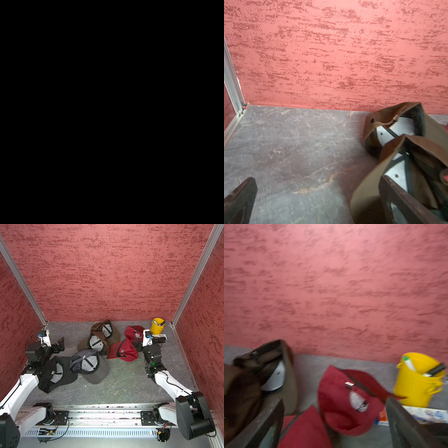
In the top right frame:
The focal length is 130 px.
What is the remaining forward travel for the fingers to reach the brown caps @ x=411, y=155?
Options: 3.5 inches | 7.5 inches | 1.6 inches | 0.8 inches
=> 7.5 inches
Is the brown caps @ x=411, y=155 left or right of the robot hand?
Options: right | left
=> right
